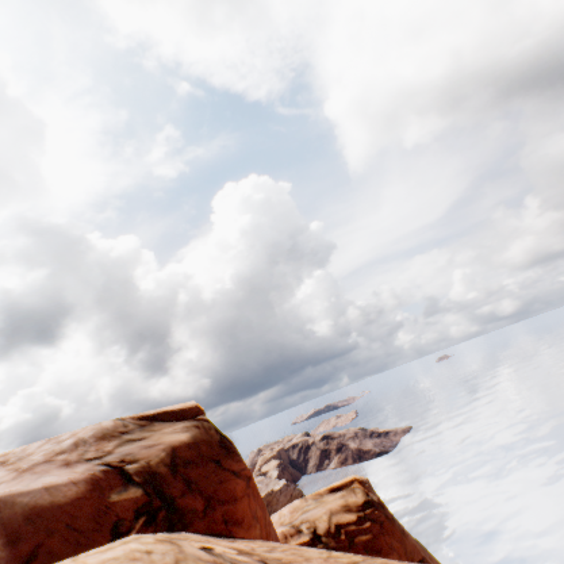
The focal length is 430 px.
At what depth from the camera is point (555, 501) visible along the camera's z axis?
57.6 meters

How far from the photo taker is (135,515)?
9.86 metres

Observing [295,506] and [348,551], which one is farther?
[295,506]

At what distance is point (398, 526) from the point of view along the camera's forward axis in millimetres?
28086

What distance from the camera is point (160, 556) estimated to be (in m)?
6.66

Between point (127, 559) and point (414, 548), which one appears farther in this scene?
point (414, 548)

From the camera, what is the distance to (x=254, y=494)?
13.3m

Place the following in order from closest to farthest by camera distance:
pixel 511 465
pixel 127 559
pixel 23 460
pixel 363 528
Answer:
pixel 127 559, pixel 23 460, pixel 363 528, pixel 511 465

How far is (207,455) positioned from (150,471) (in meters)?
2.45

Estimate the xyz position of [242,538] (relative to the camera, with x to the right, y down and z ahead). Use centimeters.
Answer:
(-95, 649, 1084)

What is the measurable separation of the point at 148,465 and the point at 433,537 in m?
64.1

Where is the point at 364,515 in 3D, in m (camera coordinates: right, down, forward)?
(5.34, 15.12, 27.41)

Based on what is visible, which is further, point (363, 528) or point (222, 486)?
point (363, 528)

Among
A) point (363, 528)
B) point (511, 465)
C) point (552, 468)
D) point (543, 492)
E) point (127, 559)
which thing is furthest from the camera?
point (511, 465)

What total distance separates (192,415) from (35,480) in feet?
20.0

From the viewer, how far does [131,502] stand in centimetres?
1020

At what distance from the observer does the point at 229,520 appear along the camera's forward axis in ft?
39.5

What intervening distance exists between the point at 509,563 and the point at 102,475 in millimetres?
55564

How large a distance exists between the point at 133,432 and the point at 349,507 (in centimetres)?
1970

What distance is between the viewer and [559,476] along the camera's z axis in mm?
64161

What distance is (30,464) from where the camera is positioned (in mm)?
11581

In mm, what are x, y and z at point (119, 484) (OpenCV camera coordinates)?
(-3896, 4970, 10618)

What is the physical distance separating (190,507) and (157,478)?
1172mm
